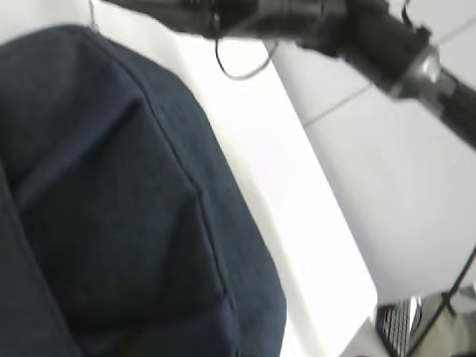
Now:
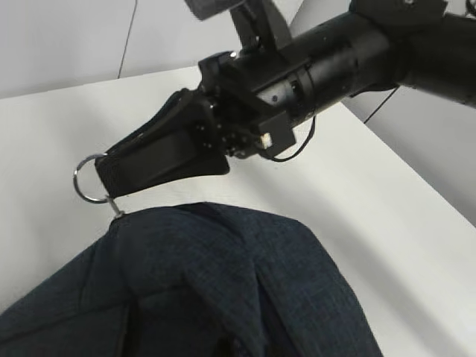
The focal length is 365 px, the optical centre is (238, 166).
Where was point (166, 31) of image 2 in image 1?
out of view
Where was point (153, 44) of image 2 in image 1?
out of view
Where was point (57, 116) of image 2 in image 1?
out of view
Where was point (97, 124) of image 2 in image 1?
out of view
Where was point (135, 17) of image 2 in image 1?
out of view
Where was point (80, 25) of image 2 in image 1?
out of view
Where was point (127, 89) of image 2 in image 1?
out of view
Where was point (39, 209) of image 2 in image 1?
out of view
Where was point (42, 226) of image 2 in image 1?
out of view
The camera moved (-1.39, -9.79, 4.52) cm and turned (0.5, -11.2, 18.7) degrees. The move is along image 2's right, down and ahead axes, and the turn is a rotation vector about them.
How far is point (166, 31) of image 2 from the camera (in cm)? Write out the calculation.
Match in image 1: out of view, so can't triangulate
Estimated depth ≈ 49.4 cm
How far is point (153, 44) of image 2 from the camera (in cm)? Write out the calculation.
Match in image 1: out of view, so can't triangulate
Estimated depth ≈ 49.7 cm
